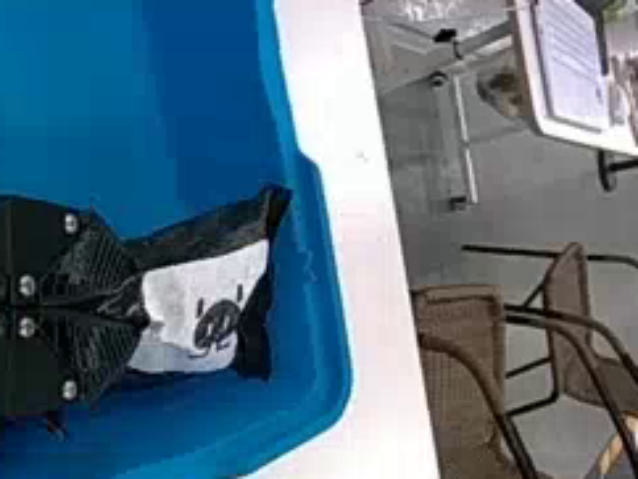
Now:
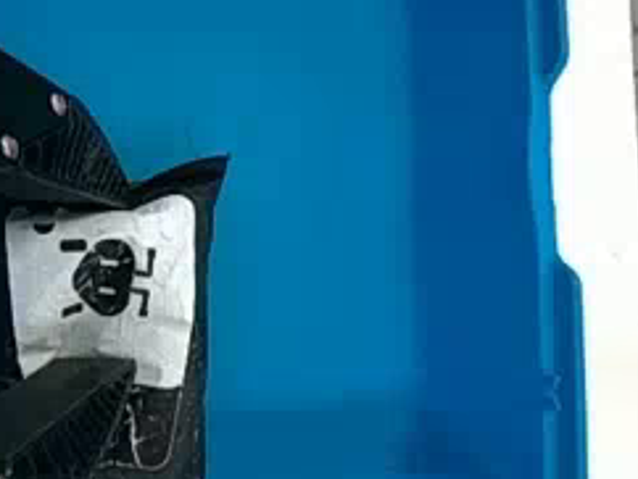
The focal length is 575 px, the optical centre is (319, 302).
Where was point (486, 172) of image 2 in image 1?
[228, 78]
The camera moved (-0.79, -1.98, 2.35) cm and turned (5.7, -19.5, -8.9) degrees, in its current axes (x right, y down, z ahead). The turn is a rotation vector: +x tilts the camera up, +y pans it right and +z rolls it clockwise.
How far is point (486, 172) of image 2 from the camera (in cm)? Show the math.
Same point in image 1: (228, 78)
Lens distortion: small
Corrected for the turn = (228, 78) rotated by (-5.7, 19.5, 8.9) degrees = (456, 143)
Shift in x = 456 - 486 = -30 px
Pixels from centre = 456 - 319 = 137 px
Depth = (focal length * move right - pixels from centre * move ahead) / shift = (575 * (-0.79) - 137 * 2.35) / (-30) = (-454.25 - 321.95) / (-30) = -776.2 / (-30) = 25.9 cm
